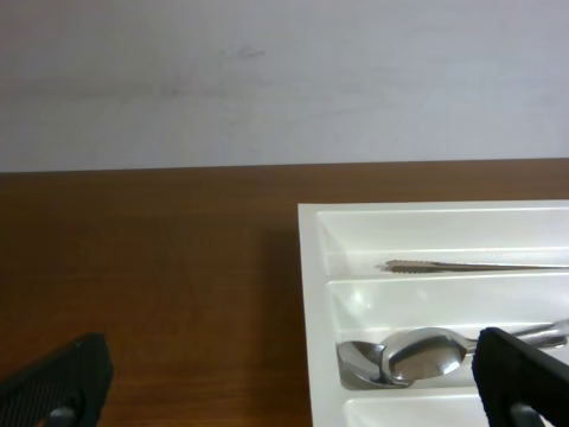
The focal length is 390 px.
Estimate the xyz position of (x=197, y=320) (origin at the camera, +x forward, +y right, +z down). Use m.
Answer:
(0.335, -0.075, 0.093)

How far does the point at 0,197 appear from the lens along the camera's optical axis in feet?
1.821

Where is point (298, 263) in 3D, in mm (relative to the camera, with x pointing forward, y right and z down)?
(400, 14, 52)

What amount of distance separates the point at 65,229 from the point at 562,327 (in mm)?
528

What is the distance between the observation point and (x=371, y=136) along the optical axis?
0.605 m

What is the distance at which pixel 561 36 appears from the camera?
20.88 inches

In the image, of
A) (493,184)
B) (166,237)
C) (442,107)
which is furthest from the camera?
(442,107)

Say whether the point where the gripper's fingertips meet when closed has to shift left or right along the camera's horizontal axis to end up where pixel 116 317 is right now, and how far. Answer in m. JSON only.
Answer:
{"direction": "left", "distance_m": 0.149}

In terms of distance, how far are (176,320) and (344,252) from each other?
0.180 metres

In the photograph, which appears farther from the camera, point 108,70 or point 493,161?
point 493,161

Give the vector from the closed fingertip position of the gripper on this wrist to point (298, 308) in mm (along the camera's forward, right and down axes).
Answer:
(248, 11, 51)

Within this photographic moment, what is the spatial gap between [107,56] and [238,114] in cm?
19.8

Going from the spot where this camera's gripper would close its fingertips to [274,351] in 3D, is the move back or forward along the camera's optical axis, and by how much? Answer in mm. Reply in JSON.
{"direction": "forward", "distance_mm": 209}

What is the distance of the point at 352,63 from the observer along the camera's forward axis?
0.550m

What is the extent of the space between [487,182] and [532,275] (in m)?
0.265

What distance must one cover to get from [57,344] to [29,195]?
33.1 centimetres

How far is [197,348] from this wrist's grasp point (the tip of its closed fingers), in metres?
0.237

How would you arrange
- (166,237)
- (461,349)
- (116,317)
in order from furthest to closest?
(166,237) > (116,317) > (461,349)

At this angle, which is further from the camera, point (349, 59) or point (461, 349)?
point (349, 59)

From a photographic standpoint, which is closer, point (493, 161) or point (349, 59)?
point (349, 59)

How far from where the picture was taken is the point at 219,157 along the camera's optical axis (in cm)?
62.2

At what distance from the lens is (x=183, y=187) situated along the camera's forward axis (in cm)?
56.3

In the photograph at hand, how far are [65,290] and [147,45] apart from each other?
34.9cm

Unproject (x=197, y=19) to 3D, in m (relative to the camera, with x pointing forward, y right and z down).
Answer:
(0.523, -0.118, -0.263)

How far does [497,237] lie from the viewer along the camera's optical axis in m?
0.407

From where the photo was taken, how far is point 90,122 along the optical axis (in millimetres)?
593

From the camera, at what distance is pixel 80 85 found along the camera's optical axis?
565 millimetres
